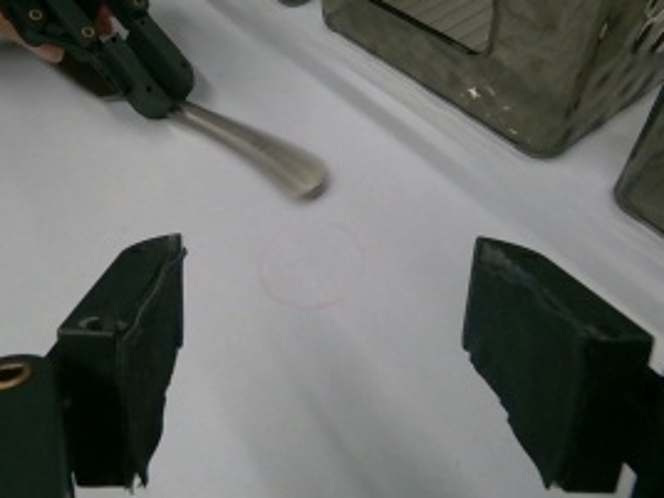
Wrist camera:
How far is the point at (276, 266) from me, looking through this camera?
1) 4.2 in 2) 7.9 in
2
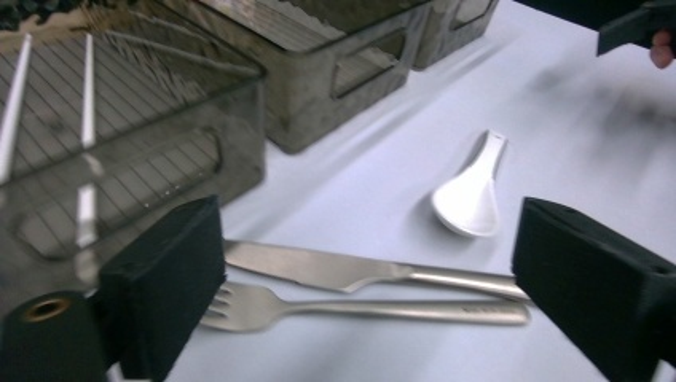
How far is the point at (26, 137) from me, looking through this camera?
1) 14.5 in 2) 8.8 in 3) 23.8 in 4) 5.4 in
2
